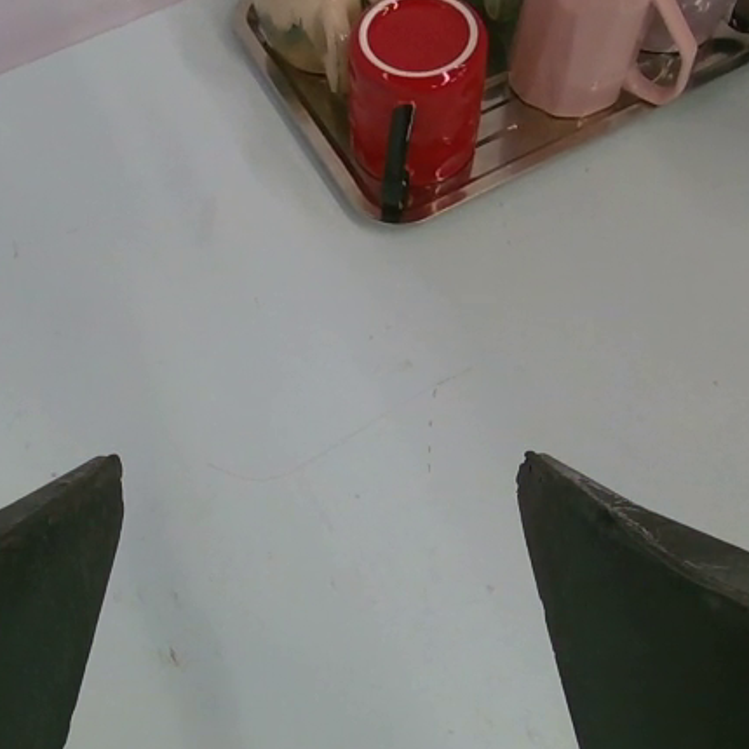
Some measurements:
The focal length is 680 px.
Straight-line range from the fingertips to the metal tray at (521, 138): 0.395 metres.
Of the red mug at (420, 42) and the pink handle at (638, 82), the manipulator's fingertips sit nearer to the red mug.
